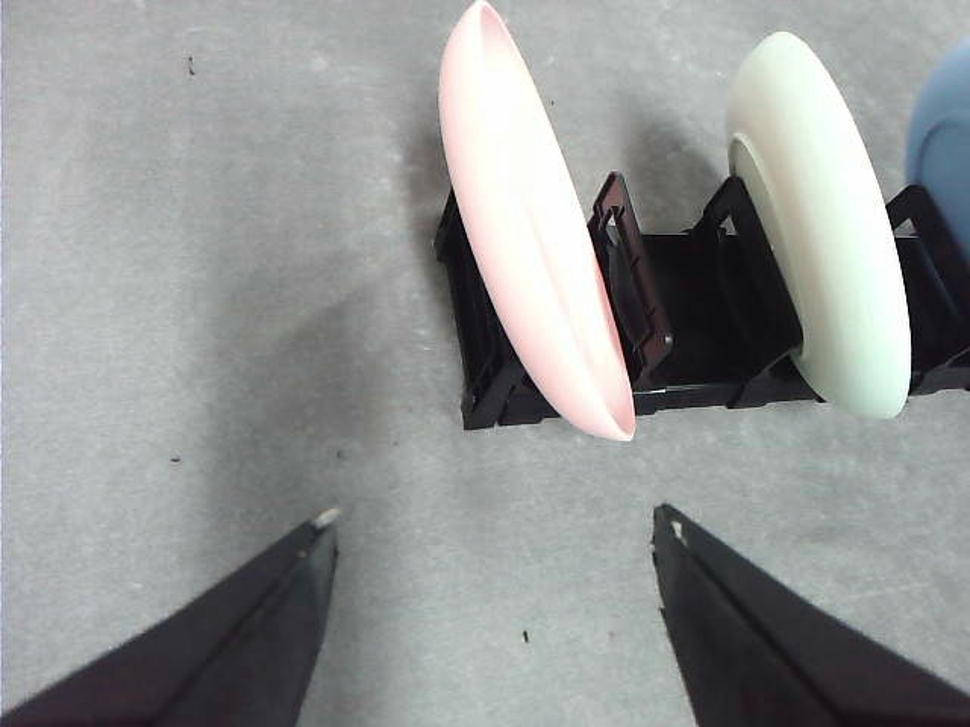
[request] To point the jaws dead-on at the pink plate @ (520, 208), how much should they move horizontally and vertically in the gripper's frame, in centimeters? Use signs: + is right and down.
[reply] [0.7, -3.9]
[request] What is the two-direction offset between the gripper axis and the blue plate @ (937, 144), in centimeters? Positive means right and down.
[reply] [25.8, -5.0]
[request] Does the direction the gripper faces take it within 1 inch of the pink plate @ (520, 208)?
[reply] No.
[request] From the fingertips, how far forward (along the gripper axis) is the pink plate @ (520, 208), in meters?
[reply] 0.132
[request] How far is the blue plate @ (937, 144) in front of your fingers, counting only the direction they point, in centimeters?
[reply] 32.0
